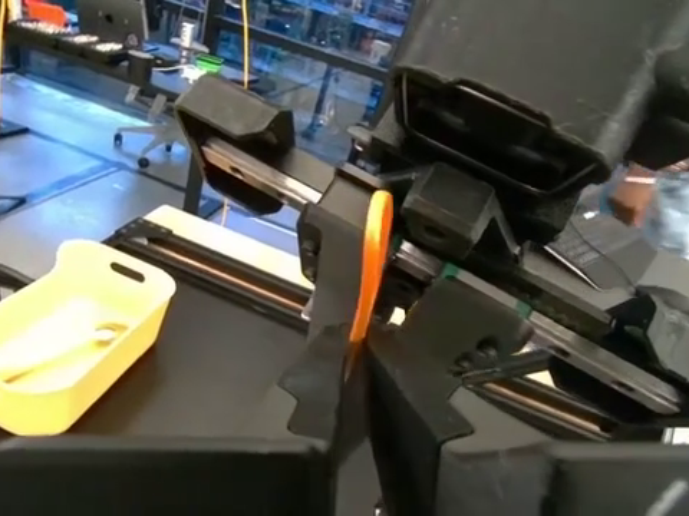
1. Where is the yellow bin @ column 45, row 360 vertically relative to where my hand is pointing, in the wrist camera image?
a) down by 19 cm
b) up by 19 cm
a
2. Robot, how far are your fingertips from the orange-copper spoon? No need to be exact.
2 cm
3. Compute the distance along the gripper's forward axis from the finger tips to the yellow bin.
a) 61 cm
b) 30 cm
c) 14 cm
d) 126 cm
b
